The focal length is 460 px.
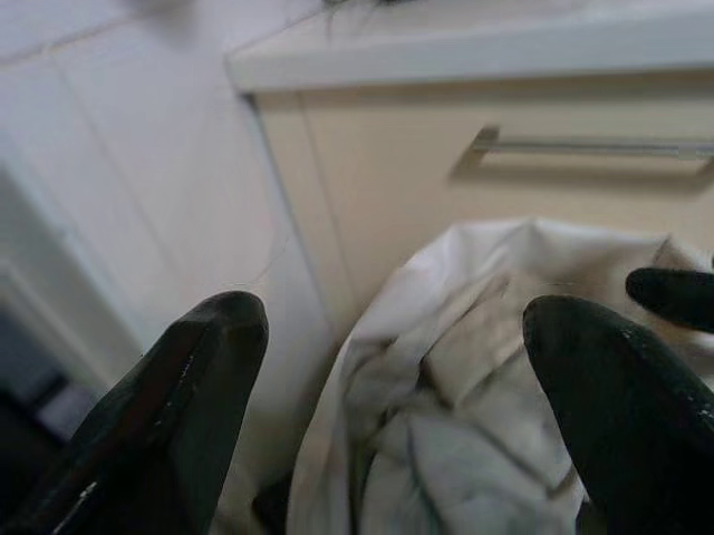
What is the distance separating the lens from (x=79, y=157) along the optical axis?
1.041ft

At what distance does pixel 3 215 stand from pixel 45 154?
0.05 meters

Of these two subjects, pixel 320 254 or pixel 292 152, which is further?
pixel 320 254

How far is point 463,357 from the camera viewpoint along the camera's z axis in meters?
0.32

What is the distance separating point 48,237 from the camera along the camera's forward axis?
0.31 metres

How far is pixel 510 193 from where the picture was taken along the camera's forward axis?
0.39 meters

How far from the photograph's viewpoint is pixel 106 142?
1.091 feet

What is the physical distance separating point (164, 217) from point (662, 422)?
393mm

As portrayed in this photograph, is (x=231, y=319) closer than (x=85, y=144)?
Yes

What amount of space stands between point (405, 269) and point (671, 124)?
0.667 feet

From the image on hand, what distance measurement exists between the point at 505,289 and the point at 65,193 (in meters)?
0.33

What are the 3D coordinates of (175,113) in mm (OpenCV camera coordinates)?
(-157, -131, 382)

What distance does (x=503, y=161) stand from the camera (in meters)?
0.37

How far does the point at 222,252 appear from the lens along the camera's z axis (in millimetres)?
455

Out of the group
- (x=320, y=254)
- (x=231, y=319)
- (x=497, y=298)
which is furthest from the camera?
(x=320, y=254)

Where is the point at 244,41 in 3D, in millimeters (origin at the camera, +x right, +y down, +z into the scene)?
(-112, -218, 435)

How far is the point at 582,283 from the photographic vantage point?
1.136 ft

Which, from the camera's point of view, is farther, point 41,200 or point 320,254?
point 320,254

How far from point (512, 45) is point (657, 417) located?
1.000ft

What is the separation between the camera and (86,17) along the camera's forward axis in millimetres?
303

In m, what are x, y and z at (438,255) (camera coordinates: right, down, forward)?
(0.062, -0.009, 0.365)

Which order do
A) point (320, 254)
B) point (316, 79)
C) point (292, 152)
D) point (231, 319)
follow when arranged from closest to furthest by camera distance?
point (231, 319) → point (316, 79) → point (292, 152) → point (320, 254)

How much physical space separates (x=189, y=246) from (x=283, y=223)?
0.14 metres
